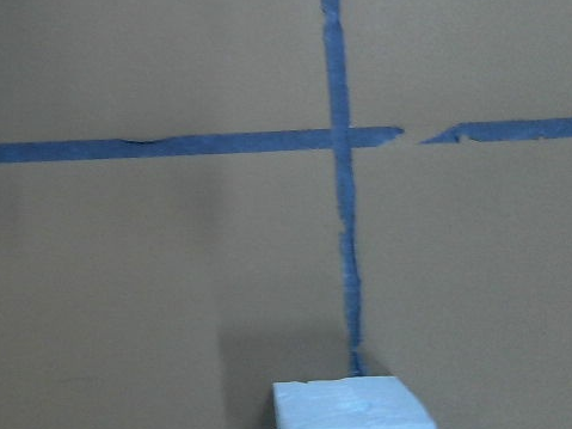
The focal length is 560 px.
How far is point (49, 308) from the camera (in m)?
0.28
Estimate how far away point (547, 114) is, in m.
0.28
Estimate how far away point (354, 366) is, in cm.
28.2
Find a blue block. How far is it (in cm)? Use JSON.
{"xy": [349, 421], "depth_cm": 22.8}
